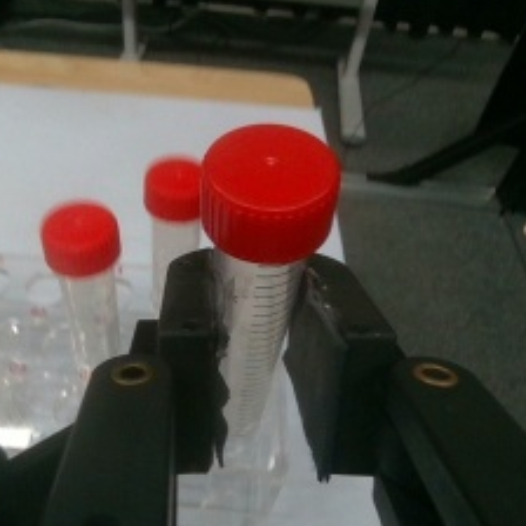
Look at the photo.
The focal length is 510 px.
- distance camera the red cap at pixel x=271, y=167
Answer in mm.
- 65 mm.
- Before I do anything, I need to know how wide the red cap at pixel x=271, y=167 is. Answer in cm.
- 1.7 cm.
